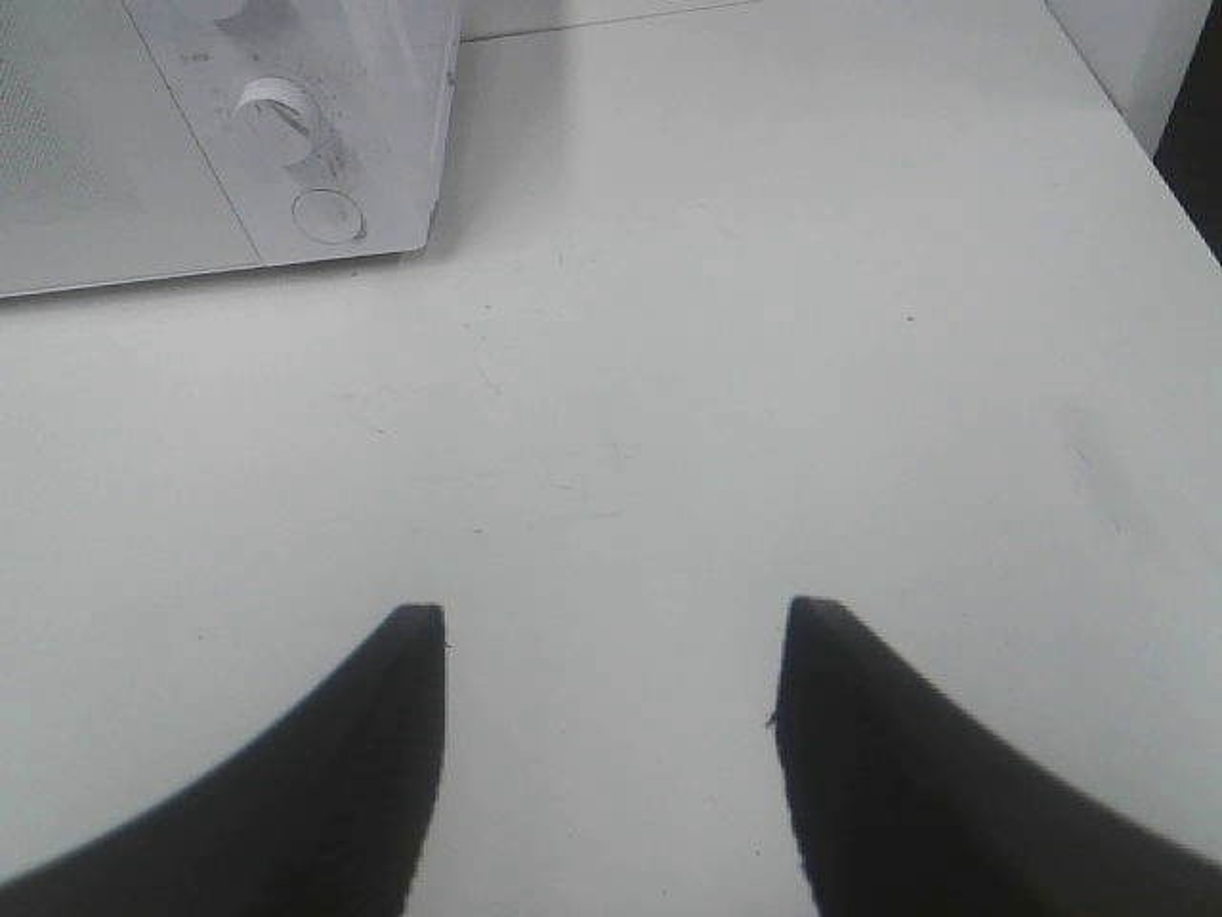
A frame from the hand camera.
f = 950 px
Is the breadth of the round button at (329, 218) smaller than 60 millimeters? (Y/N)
Y
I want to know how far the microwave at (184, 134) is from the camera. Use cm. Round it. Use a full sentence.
In camera coordinates, the microwave at (184, 134) has a depth of 47 centimeters.
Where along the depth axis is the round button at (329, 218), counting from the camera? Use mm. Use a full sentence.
Looking through the camera, the round button at (329, 218) is about 509 millimeters away.
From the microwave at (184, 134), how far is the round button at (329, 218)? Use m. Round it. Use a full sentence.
The estimated distance from the round button at (329, 218) to the microwave at (184, 134) is 0.08 meters.
